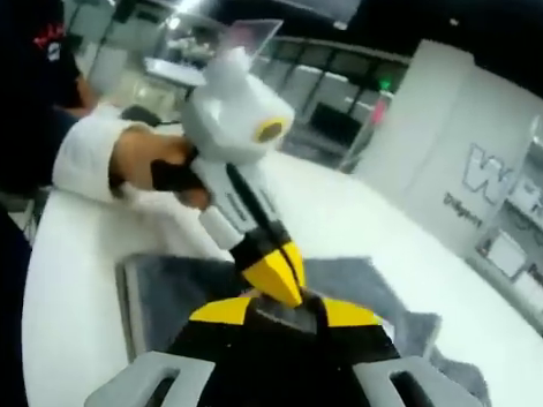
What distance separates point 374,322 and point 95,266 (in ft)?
0.662

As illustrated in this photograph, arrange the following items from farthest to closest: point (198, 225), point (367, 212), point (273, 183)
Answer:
1. point (367, 212)
2. point (273, 183)
3. point (198, 225)

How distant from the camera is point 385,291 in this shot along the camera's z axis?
0.318 meters

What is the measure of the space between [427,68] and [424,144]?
935mm

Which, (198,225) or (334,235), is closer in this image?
(198,225)

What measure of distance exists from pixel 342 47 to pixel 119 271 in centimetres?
466.1

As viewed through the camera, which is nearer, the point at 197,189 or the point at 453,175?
the point at 197,189

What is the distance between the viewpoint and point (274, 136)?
193 millimetres

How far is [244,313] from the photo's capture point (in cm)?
9.3

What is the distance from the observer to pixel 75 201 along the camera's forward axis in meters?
0.204

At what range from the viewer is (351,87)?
11.868ft

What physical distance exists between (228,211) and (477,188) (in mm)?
2717

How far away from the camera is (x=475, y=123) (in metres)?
1.832

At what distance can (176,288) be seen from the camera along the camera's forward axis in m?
0.182

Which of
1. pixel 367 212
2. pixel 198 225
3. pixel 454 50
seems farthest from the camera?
pixel 454 50

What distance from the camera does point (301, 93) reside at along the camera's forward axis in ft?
14.343

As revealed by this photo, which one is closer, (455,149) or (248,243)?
(248,243)

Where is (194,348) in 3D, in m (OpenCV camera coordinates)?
(-0.025, 0.048, 0.067)

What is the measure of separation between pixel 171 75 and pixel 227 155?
502mm

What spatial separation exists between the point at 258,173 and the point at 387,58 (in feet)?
13.113

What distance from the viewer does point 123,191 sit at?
24.2 cm

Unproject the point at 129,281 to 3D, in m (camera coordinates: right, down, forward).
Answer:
(-0.107, 0.061, 0.157)

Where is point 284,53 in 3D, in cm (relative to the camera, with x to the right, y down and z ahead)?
(26.4, -329.5, 469.1)
